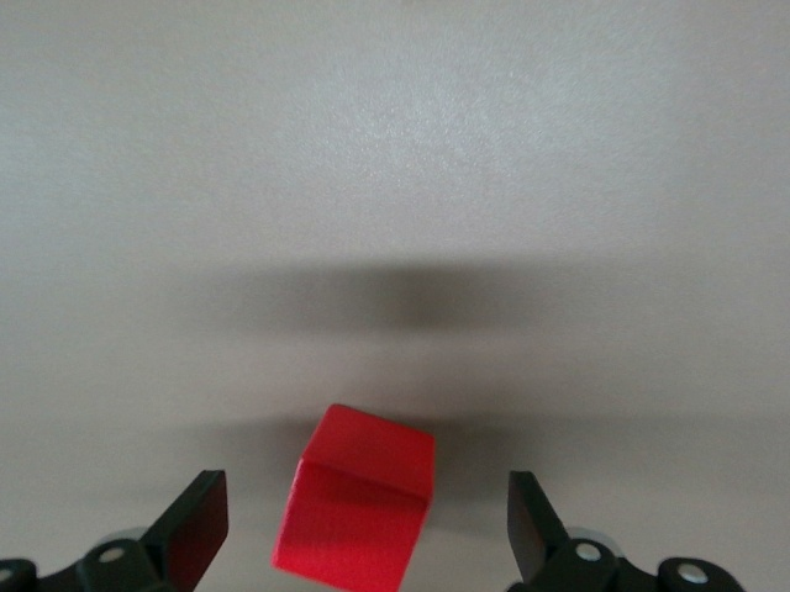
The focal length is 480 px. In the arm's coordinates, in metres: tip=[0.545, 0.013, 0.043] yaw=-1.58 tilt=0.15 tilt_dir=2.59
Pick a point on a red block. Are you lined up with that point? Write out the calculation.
Red block: pixel (358, 509)
Going straight down, the gripper lands at: (372, 468)
Offset right in the picture ≈ -0.004 m
Offset up in the picture ≈ -0.012 m
Picture right, in the arm's axes = (cos(yaw), sin(yaw)) = (cos(-1.58), sin(-1.58)) = (-0.009, -1.000)
Picture up, in the arm's axes = (-sin(yaw), cos(yaw)) = (1.000, -0.009)
Move = offset right × picture right + offset up × picture up = -0.004 × (-0.009, -1.000) + (-0.012) × (1.000, -0.009) = (-0.012, 0.004) m
New position = tip + move = (0.545, 0.013) + (-0.012, 0.004) = (0.533, 0.017) m
Length of the move = √((-0.012)² + 0.004²) = 0.013 m
Lined up (within 0.02 m)? 0.013 < 0.02, so yes
